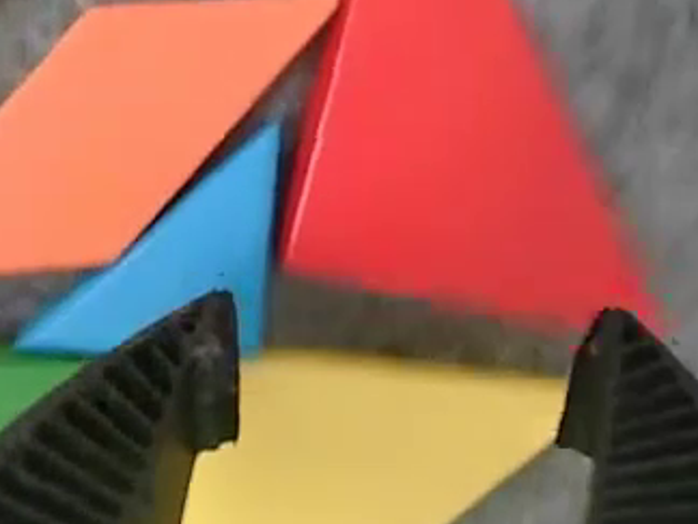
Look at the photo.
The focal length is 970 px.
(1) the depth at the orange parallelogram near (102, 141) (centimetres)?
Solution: 13.3 cm
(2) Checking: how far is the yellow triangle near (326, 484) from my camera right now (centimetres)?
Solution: 15.6 cm
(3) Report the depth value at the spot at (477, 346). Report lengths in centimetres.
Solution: 16.6 cm
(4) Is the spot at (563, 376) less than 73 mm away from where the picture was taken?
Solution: nope
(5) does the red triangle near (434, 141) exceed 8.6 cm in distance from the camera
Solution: yep
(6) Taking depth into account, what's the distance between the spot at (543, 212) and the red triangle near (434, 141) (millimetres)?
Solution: 23 mm
